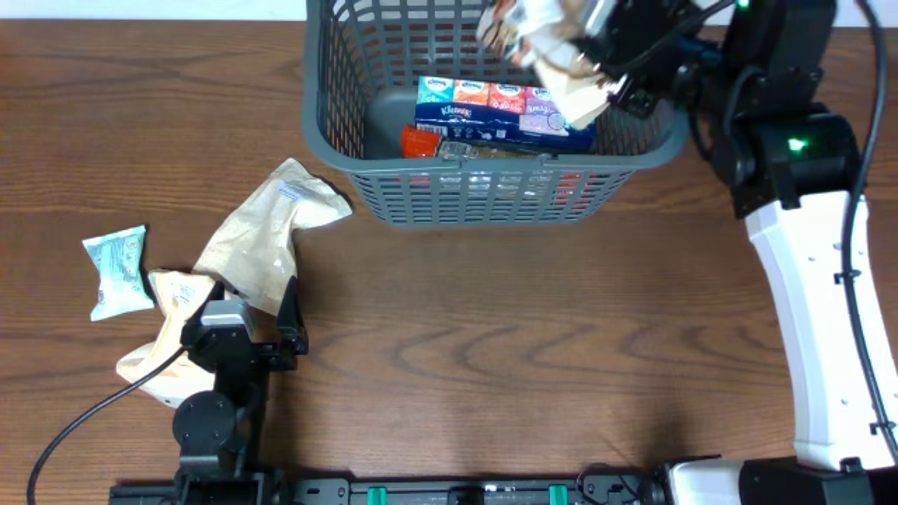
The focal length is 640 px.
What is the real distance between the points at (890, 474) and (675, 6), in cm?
38.5
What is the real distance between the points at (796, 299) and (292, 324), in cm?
47.9
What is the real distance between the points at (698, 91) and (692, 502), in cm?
40.8
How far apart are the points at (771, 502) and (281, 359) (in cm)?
48.1
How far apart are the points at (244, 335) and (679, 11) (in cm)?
52.5
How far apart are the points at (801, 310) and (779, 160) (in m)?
0.10
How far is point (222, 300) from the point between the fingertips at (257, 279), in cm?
4.7
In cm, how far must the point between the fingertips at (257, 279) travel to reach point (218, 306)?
5.4
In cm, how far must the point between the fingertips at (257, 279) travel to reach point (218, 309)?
5.6
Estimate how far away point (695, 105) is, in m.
0.53
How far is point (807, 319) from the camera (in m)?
0.43
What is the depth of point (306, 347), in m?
0.73
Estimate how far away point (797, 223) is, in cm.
42.6
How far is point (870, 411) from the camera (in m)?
0.40
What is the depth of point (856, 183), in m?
0.43
